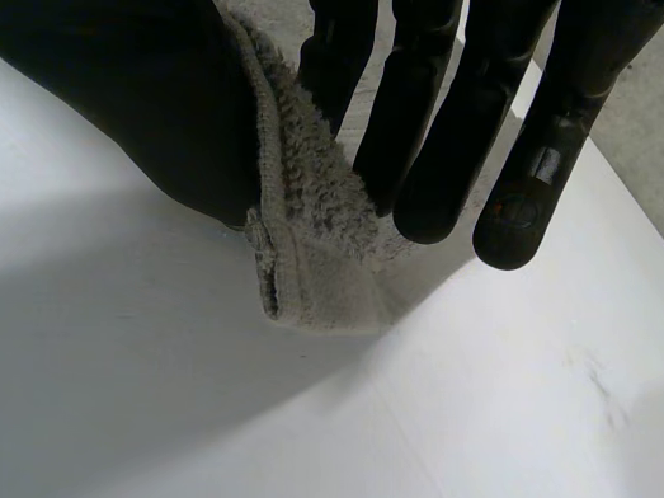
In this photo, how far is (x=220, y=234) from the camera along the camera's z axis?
0.17m

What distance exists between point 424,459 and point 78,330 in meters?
0.12

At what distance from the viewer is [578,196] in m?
0.44

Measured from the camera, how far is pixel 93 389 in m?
0.13

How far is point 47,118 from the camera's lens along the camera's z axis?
0.16 m

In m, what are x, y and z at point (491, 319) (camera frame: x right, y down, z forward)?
(0.081, 0.036, 0.250)

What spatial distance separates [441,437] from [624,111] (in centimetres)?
54.3

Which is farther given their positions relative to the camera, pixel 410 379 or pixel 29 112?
pixel 410 379

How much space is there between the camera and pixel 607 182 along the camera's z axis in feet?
1.76

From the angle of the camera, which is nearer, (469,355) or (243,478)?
(243,478)

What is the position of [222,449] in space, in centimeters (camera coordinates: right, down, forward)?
(-3.0, 5.5, 13.8)

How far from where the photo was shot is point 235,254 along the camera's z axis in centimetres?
17.4

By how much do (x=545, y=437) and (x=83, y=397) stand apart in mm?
198

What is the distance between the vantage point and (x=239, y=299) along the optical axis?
166mm

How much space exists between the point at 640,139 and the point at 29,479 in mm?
653

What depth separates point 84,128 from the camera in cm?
16.3

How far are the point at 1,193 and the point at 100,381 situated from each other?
0.190 feet

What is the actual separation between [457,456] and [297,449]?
2.84 inches

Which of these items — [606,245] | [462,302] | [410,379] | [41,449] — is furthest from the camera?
[606,245]

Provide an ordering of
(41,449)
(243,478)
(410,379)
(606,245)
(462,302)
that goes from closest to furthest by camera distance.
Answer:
(41,449), (243,478), (410,379), (462,302), (606,245)

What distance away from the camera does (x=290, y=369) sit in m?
0.16

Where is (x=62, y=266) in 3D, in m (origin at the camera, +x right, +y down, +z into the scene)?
(-0.073, 0.005, 0.137)

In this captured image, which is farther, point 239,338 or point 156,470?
point 239,338
